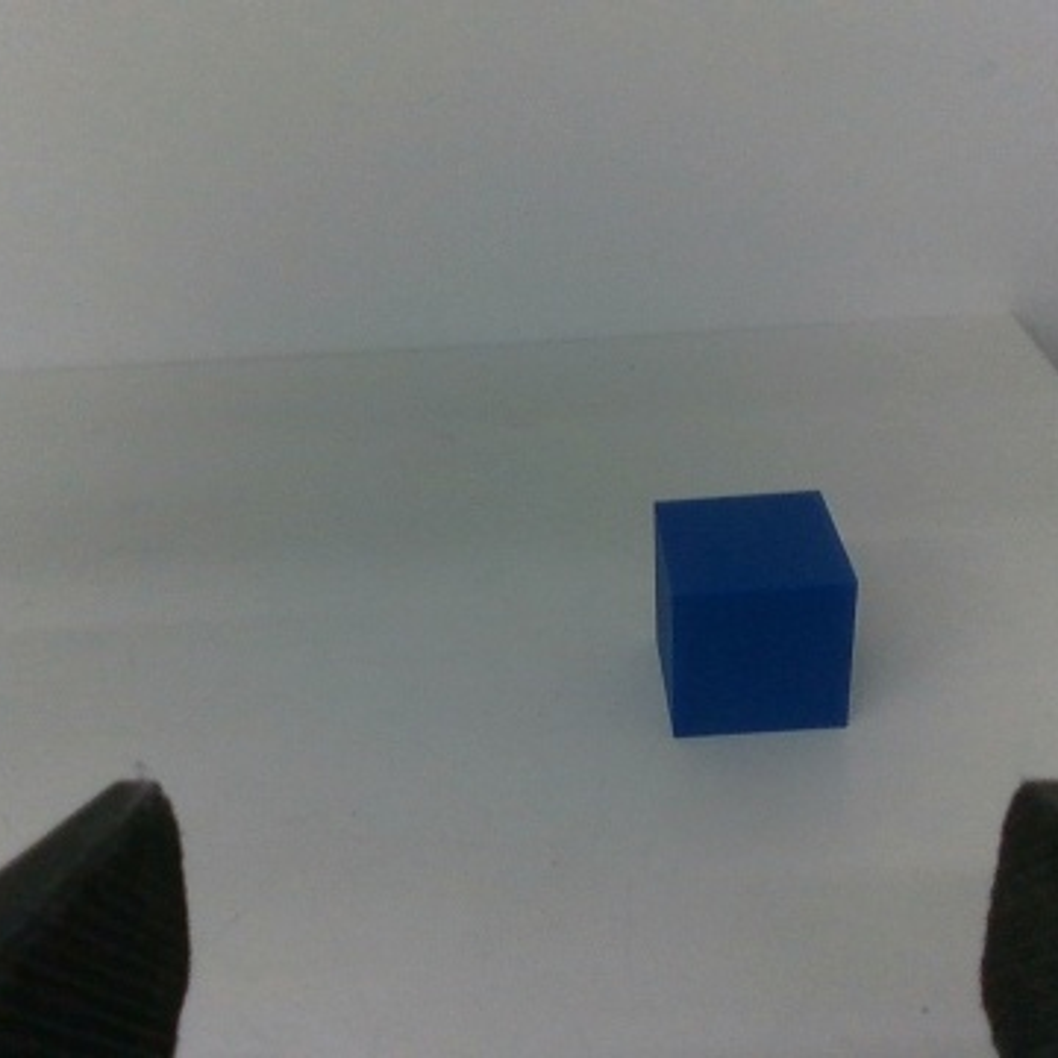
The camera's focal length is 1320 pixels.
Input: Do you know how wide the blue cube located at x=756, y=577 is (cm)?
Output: I'd say 5.3 centimeters.
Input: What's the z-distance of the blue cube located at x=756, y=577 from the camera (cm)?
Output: That's 35.9 centimeters.
